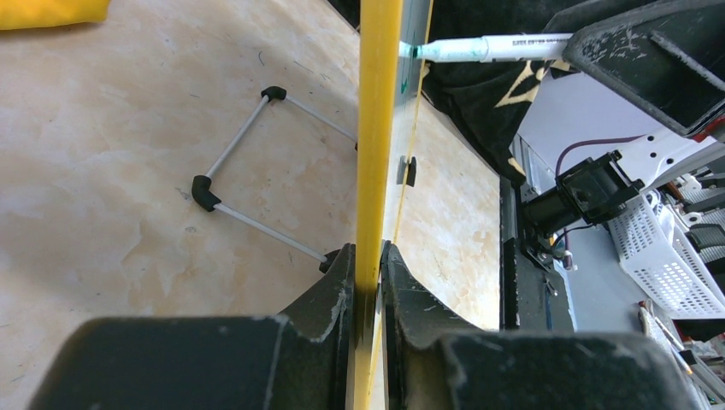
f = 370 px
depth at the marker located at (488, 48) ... 14.8cm.
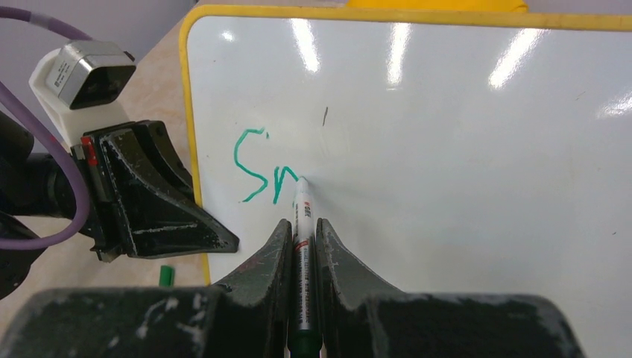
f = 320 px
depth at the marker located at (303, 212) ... 15.6cm.
